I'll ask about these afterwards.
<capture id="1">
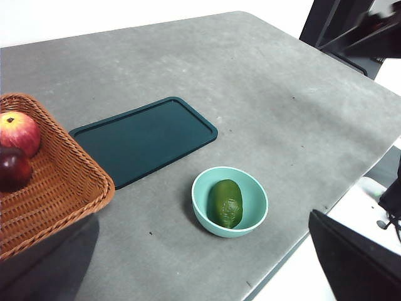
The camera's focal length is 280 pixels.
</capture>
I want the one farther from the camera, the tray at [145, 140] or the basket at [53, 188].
tray
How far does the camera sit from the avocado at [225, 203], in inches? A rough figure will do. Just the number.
17
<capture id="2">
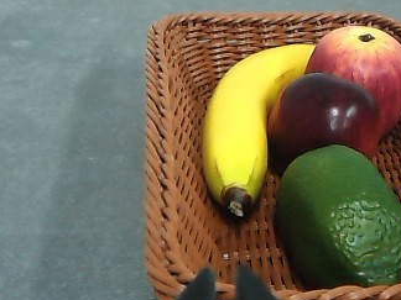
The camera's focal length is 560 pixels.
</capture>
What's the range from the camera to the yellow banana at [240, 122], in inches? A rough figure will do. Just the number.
12
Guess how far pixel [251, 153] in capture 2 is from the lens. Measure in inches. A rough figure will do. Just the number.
12
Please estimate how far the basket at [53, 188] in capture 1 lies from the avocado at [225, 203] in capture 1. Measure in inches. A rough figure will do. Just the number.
11
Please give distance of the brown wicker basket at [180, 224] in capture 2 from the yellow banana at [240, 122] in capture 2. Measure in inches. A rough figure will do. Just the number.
4
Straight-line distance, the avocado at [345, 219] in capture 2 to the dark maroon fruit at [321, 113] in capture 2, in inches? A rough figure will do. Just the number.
3
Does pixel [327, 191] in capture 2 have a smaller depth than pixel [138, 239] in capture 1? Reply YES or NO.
YES
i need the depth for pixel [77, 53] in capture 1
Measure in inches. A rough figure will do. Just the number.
30
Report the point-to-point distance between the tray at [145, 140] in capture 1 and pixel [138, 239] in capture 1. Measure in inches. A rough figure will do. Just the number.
8
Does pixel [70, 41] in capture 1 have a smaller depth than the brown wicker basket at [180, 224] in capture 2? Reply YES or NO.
NO
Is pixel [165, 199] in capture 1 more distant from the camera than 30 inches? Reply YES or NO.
NO
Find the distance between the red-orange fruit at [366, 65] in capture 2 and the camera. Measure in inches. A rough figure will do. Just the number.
13
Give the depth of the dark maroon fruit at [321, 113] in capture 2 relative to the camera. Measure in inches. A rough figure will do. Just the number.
12
